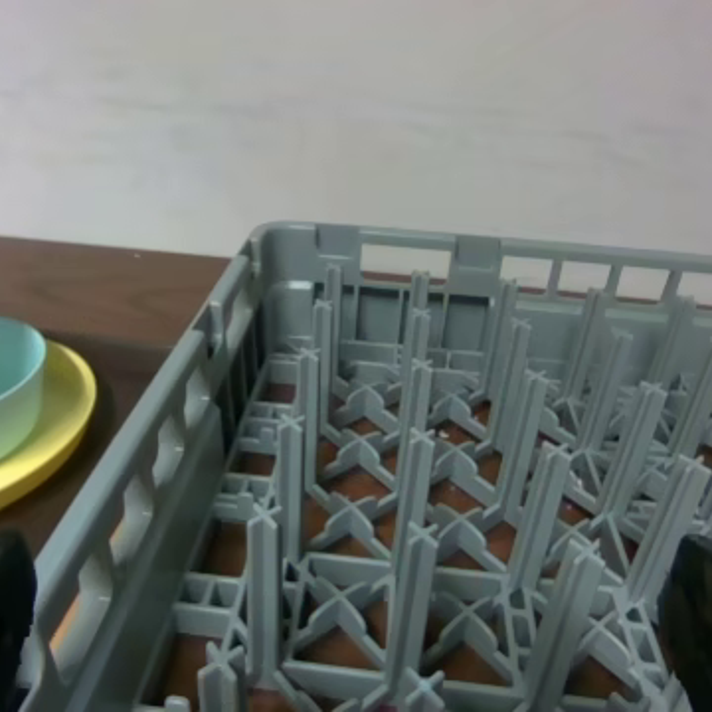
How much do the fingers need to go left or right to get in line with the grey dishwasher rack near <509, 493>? right: 0.084 m
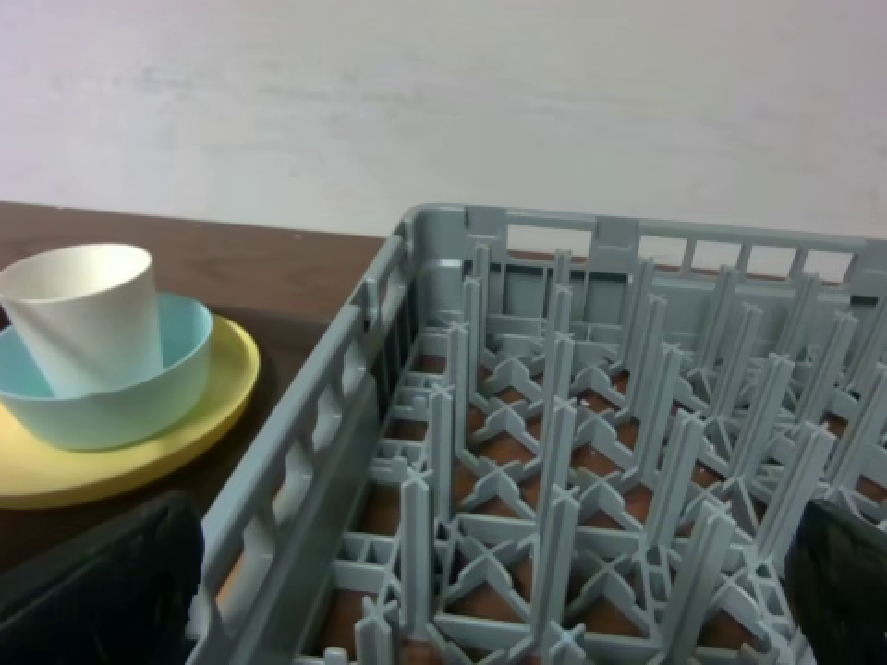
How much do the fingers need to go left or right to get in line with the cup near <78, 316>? left: 0.212 m
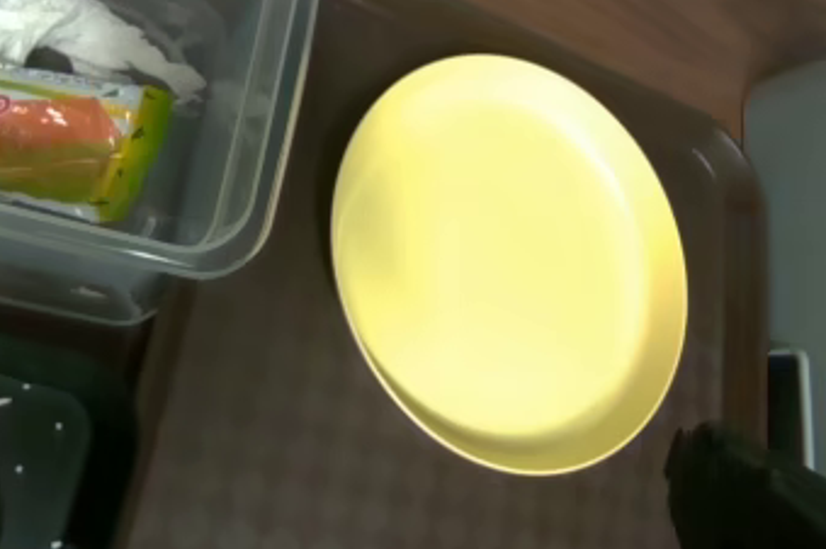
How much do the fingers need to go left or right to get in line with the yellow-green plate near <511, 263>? right: 0.082 m
